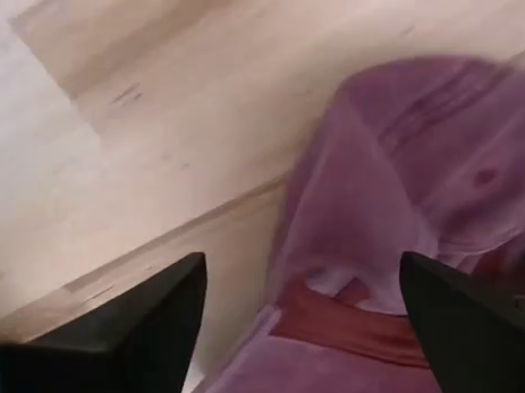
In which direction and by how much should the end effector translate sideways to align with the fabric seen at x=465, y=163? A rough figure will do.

Right: 7cm

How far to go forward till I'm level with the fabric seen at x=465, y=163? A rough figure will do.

Around 6cm

